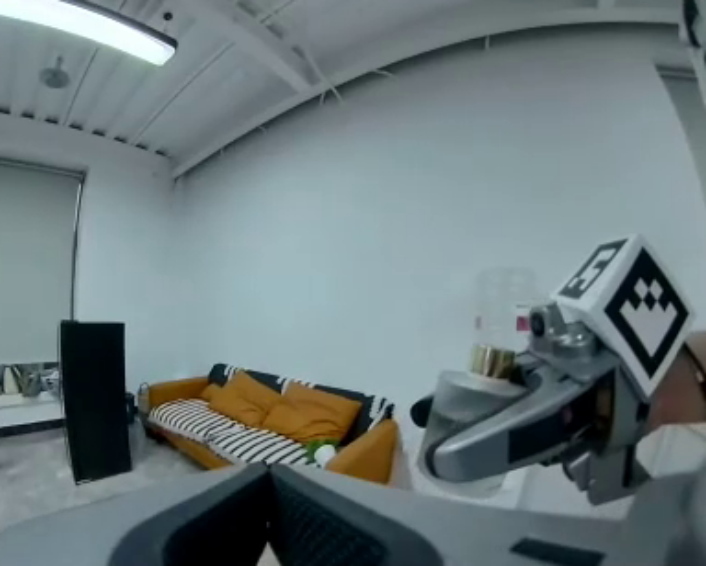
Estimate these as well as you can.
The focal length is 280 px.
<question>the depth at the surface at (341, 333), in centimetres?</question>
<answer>approximately 180.7 cm</answer>
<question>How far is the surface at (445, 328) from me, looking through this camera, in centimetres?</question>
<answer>approximately 154.3 cm</answer>
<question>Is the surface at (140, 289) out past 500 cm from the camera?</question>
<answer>nope</answer>
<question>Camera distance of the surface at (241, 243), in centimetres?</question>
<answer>approximately 231.2 cm</answer>
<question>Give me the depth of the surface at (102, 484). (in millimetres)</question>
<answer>approximately 984 mm</answer>
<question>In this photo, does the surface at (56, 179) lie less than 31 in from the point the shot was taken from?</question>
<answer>nope</answer>
